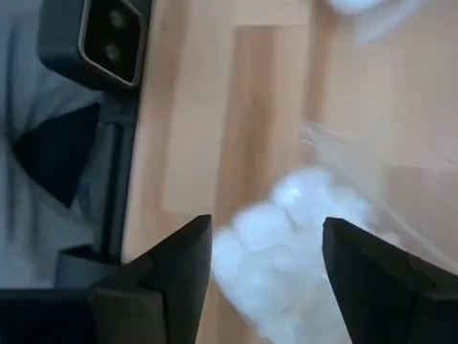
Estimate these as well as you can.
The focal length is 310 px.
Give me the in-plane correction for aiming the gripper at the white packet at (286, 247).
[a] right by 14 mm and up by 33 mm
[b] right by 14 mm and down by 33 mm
b
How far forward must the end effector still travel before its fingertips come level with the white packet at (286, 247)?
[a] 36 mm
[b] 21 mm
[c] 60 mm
a
